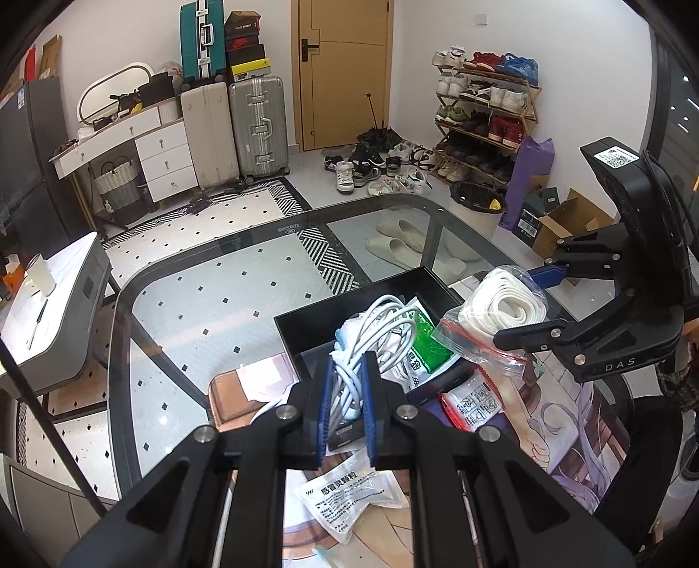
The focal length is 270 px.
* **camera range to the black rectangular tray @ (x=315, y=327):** 0.272 meters
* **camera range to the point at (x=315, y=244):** 1.152 meters
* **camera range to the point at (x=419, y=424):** 0.071 meters
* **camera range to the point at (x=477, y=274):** 0.394 meters
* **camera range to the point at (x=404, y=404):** 0.082 meters
